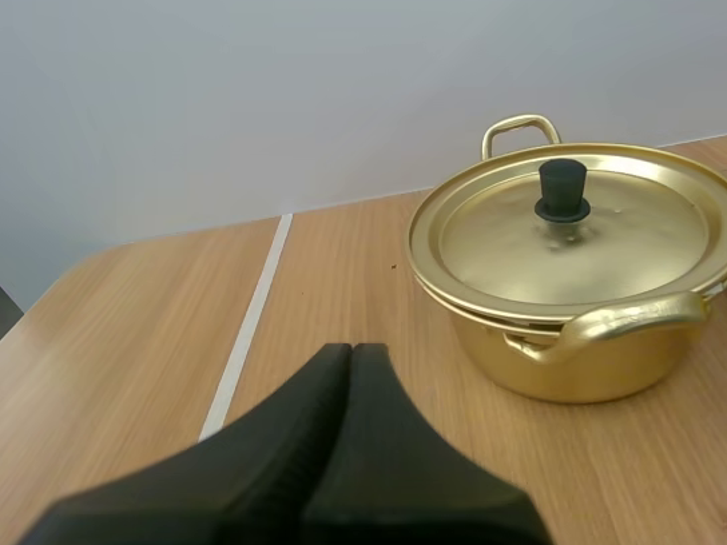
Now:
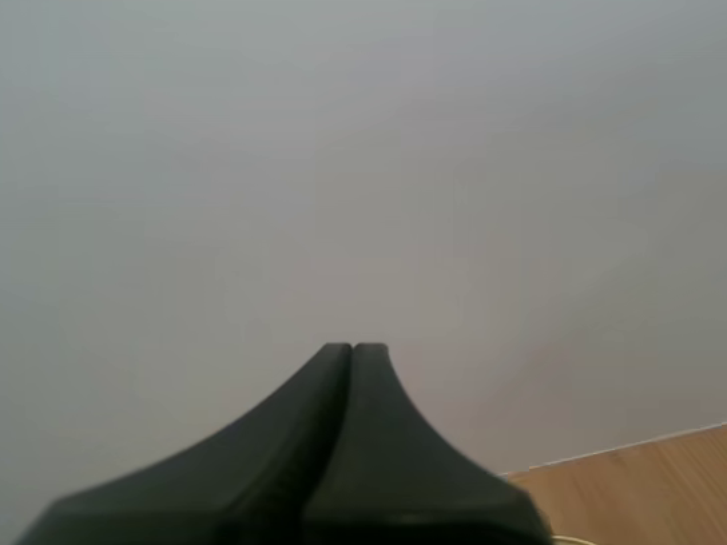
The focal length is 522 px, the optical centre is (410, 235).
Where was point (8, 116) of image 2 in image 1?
out of view
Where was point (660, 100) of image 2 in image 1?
out of view
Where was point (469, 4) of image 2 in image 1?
out of view
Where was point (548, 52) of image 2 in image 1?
out of view
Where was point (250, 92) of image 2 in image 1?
out of view
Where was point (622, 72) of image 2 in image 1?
out of view
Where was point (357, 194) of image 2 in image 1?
out of view
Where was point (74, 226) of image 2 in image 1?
out of view
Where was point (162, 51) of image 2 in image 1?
out of view
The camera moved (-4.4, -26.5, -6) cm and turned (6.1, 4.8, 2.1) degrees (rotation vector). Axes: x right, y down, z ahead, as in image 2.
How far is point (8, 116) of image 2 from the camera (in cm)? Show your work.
In image 1: out of view, so can't triangulate
Depth by eye: about 32.4 cm
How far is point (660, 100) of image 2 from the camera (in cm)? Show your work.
In image 1: out of view, so can't triangulate
Depth by eye: about 36.5 cm
